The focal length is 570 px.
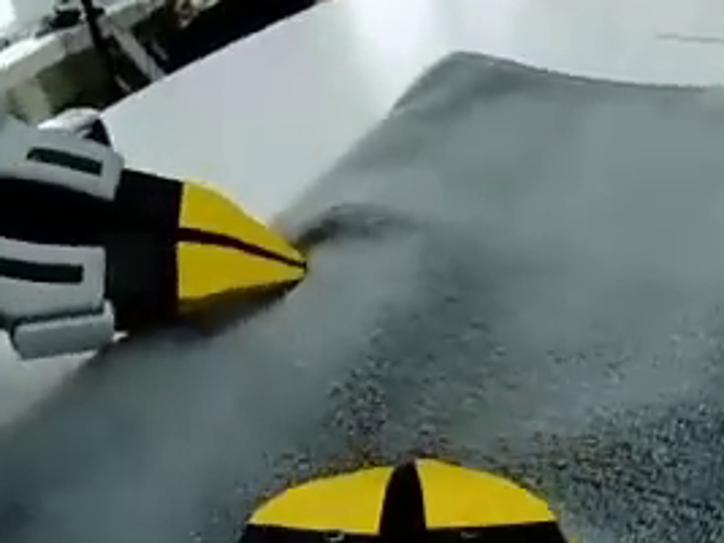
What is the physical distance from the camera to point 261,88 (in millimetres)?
430

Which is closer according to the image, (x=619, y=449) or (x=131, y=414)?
(x=619, y=449)

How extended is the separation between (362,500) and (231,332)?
8.9cm

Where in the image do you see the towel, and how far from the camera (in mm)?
(570, 256), 165 mm

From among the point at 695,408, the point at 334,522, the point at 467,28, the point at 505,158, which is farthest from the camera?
the point at 467,28

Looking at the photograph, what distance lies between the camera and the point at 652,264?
152 millimetres

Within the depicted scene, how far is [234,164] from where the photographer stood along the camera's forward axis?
0.316 metres

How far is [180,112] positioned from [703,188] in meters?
0.387

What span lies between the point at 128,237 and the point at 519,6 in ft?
1.433

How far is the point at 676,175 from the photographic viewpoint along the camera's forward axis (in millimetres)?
176

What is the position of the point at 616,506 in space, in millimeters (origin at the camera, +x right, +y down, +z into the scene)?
(52, 50, 105)

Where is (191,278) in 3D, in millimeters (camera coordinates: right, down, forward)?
(-52, 3, 172)

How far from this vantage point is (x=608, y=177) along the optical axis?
18.8 centimetres

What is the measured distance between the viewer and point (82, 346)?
0.152 meters

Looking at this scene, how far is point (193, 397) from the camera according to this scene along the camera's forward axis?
15.2 cm

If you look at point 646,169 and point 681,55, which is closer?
point 646,169

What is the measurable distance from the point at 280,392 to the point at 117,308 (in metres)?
0.055

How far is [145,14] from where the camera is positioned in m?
1.834
